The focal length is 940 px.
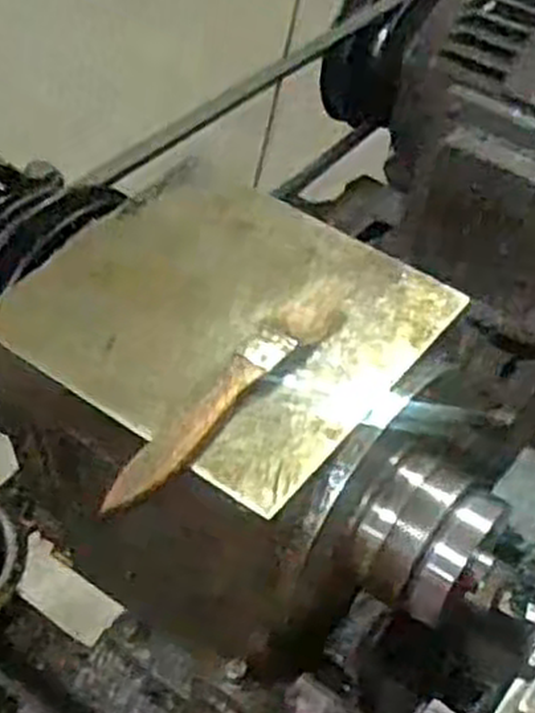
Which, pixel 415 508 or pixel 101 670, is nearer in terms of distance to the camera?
pixel 415 508

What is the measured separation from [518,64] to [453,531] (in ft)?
1.171

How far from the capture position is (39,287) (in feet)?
1.455

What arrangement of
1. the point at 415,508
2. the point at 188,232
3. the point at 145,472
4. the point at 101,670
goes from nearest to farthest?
the point at 145,472
the point at 415,508
the point at 188,232
the point at 101,670

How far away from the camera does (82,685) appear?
621mm

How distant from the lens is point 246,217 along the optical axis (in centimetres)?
47.7

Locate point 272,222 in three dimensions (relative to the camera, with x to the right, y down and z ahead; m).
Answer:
(0.002, -0.065, 0.474)

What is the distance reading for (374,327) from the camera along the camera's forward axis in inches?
16.74

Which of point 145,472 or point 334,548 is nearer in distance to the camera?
point 145,472

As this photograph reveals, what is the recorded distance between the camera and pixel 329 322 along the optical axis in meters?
0.422

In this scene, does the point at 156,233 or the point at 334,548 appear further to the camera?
the point at 156,233

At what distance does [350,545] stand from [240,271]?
139 mm

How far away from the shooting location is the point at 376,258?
18.20 inches

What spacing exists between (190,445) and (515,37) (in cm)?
40.4

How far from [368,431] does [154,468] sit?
0.091 m

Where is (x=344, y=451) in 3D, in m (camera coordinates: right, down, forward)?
(0.032, 0.040, 0.386)

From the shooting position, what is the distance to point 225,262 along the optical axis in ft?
1.502

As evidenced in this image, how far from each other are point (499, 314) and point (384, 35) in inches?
9.41

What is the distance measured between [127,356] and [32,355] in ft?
0.136

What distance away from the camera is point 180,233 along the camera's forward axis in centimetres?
47.3

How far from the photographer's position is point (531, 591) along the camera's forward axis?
507 millimetres

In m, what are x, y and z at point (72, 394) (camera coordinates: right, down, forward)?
(-0.085, 0.017, 0.413)

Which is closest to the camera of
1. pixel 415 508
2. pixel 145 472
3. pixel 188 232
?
pixel 145 472
